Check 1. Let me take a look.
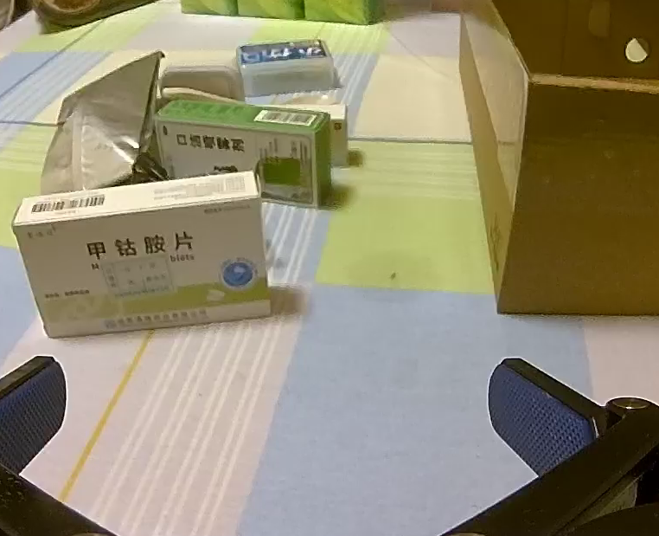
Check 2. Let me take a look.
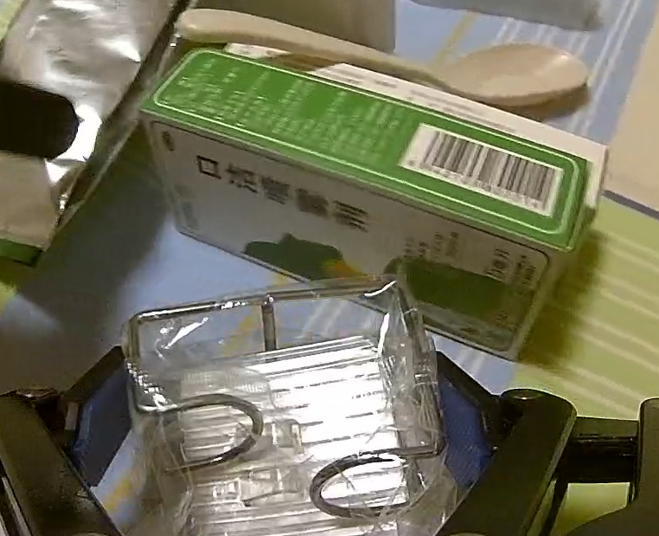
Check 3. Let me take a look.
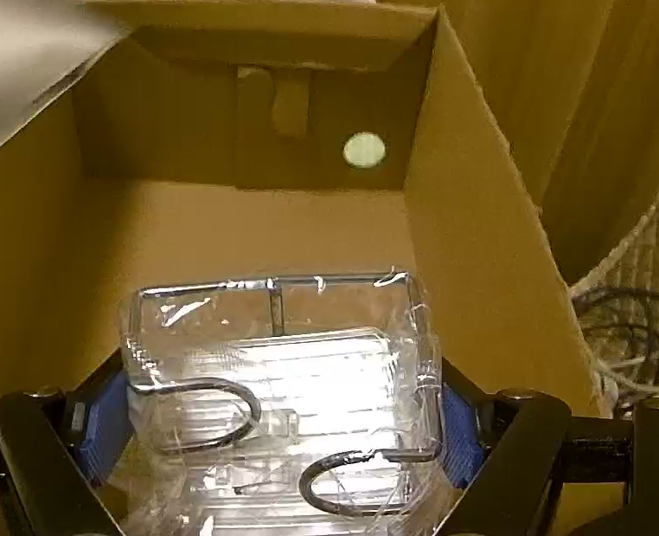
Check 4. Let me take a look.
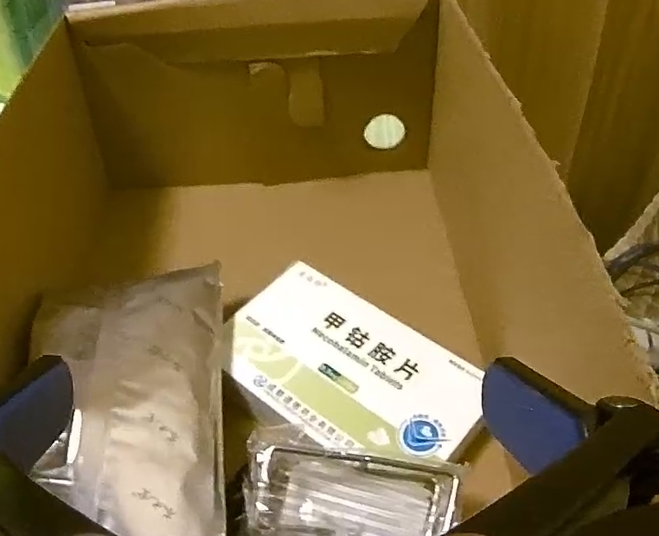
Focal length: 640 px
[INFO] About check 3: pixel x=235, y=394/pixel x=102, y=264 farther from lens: Pixel x=102, y=264.
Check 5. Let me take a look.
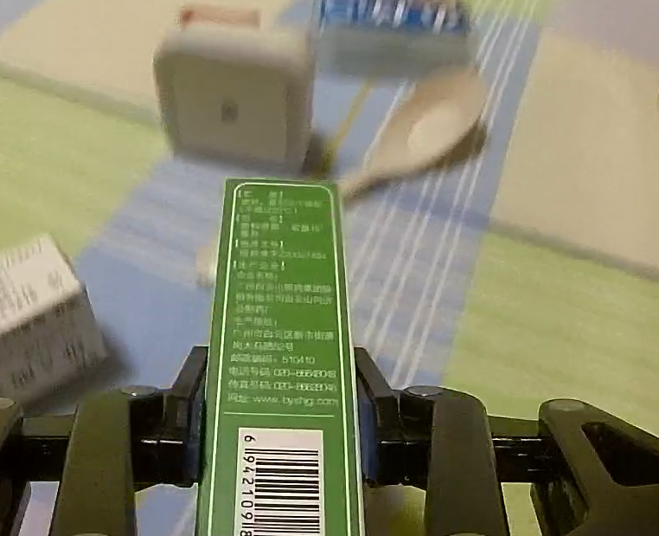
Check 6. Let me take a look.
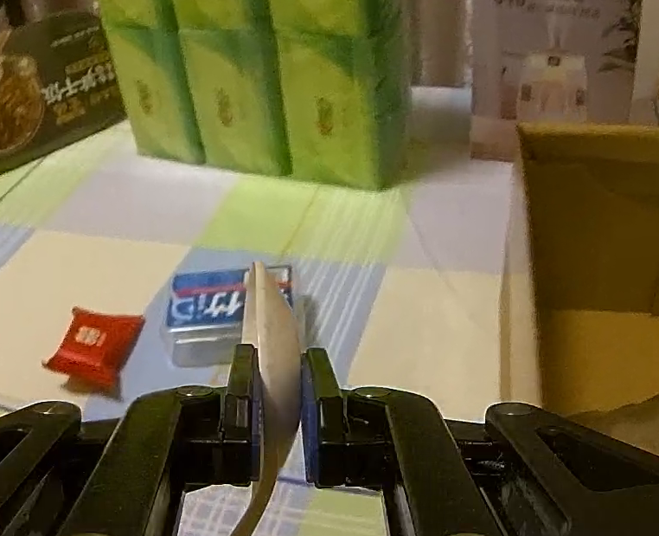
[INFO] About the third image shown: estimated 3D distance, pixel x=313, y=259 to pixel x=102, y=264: 118 millimetres.
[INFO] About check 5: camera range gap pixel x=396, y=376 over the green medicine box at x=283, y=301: 93 millimetres.
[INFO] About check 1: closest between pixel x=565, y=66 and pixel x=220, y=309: Pixel x=220, y=309.
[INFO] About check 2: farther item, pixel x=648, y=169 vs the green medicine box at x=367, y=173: Pixel x=648, y=169.
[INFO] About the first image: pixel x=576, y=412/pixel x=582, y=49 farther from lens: Pixel x=582, y=49.
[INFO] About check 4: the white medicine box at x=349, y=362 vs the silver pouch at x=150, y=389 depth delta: 41 millimetres.
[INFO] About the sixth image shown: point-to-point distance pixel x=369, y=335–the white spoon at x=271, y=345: 265 millimetres.
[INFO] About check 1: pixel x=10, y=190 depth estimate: 438 millimetres.
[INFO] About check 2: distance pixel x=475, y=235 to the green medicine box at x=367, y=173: 29 millimetres.
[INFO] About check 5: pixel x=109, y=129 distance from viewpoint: 282 millimetres.
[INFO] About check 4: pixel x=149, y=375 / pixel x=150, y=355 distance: 10 millimetres.
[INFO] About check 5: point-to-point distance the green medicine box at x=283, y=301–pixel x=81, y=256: 142 millimetres.
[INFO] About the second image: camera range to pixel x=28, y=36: 189 millimetres.
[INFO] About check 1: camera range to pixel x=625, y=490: 72 millimetres.
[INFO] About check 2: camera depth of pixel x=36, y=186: 170 millimetres.
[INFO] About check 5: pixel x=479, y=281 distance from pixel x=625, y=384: 70 millimetres.
